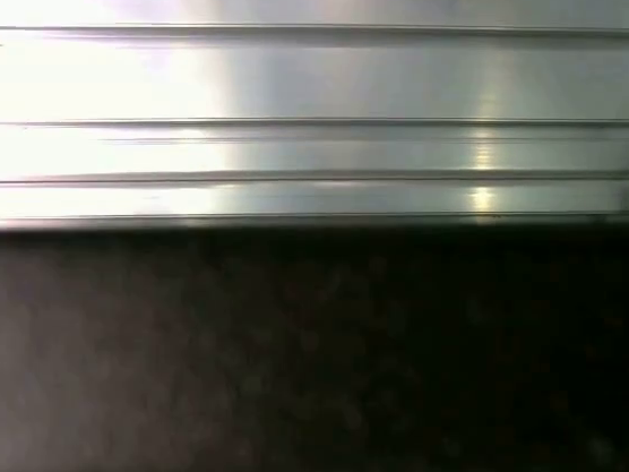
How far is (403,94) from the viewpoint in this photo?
187mm

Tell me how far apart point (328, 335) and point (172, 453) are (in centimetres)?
7.0

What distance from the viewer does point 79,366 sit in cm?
16.1

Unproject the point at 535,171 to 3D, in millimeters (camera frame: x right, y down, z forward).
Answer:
(89, -26, 177)

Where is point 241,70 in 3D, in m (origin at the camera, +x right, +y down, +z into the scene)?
(-0.030, -0.068, 0.189)

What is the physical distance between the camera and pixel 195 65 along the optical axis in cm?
18.9

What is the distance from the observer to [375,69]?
187 millimetres

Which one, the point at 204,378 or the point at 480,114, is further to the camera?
the point at 480,114

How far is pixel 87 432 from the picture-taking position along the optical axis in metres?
0.160

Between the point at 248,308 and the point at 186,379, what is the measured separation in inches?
1.33

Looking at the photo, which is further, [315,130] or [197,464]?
[315,130]

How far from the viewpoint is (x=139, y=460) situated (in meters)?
0.159

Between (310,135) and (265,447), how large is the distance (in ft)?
0.403

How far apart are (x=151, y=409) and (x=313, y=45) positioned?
0.155 metres

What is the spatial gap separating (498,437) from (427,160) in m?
0.110

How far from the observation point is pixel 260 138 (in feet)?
0.620

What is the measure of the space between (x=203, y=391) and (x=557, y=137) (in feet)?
0.559

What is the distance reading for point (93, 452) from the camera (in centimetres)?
15.9

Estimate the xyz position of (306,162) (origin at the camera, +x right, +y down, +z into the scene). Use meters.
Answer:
(-0.003, -0.030, 0.185)

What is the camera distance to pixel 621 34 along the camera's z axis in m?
0.181
